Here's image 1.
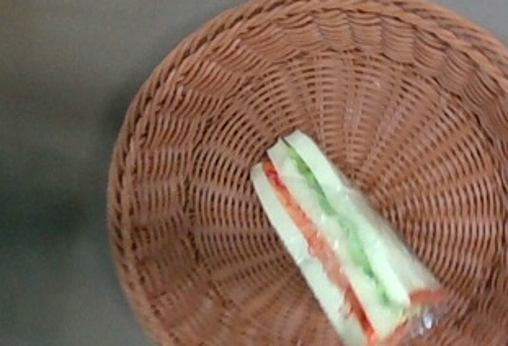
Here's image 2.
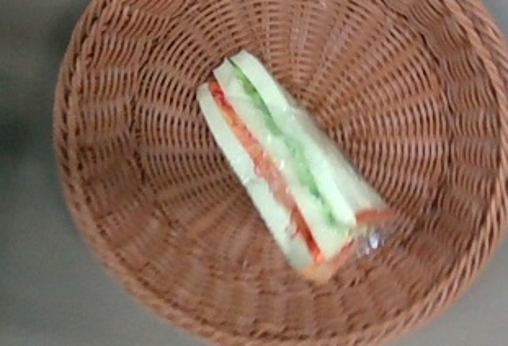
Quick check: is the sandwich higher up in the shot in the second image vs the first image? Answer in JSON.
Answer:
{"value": "yes"}
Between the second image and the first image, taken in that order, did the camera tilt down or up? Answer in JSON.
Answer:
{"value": "up"}
